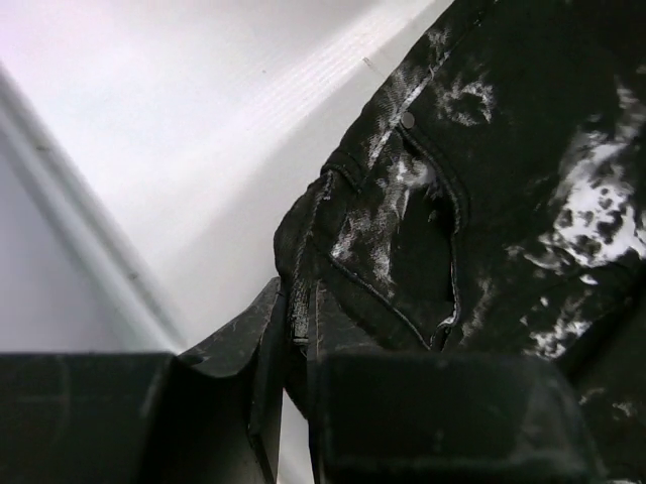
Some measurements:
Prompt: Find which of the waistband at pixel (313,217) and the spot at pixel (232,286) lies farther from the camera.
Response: The spot at pixel (232,286).

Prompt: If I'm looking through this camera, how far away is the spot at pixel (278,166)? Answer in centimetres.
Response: I'd estimate 28.0 centimetres.

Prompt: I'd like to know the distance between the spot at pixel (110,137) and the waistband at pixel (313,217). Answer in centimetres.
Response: Just about 21.4 centimetres.

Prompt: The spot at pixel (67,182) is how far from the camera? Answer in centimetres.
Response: 29.3 centimetres or so.

